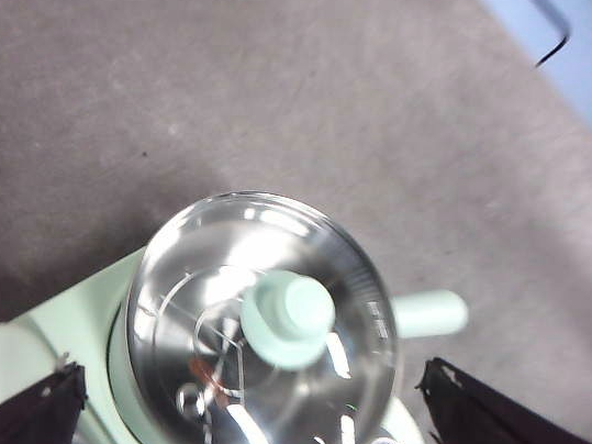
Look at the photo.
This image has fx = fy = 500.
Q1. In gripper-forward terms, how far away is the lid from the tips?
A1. 10.8 cm

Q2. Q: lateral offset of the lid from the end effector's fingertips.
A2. 0.3 cm right

